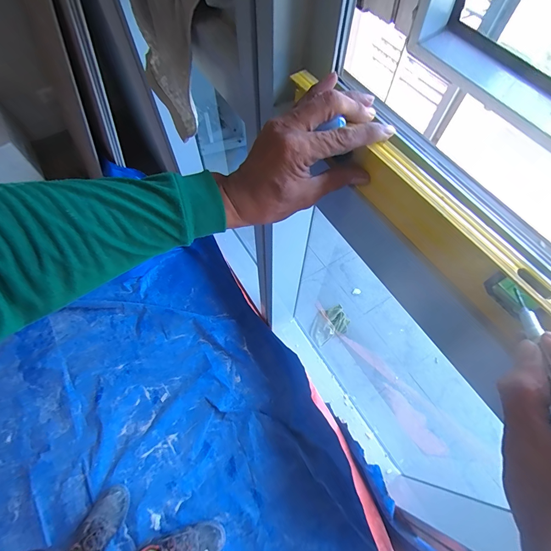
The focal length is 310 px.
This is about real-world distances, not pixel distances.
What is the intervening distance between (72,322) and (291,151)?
1431mm

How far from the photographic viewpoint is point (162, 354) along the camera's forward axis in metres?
1.301

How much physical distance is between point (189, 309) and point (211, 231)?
1.203 m

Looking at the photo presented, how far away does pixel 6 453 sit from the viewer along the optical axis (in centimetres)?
114.0

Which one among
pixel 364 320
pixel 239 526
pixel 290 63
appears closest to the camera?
pixel 290 63

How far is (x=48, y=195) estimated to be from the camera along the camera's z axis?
0.255 metres

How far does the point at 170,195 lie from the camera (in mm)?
284

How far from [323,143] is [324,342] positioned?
1.156 m

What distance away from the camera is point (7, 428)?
117.5cm

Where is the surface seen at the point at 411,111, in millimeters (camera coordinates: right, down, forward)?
(669, -806, 1550)

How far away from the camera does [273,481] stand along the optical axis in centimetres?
110.6

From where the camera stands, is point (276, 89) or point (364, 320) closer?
point (276, 89)

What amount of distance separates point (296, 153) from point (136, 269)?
4.265 feet

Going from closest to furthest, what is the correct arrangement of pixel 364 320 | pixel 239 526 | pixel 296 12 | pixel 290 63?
pixel 296 12
pixel 290 63
pixel 239 526
pixel 364 320

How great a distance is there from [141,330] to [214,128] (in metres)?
1.055

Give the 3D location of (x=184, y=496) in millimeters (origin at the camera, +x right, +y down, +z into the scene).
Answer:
(-317, 765, 1091)

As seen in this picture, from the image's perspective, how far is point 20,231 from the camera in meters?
0.241

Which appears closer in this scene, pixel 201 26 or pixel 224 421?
pixel 201 26

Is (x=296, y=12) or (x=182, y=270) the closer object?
(x=296, y=12)

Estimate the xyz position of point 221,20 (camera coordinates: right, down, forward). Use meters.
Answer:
(-0.079, -0.373, 0.459)

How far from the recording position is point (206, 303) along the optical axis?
1470 mm

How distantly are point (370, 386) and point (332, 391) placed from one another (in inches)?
7.33

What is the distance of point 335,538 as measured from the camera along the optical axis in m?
1.032
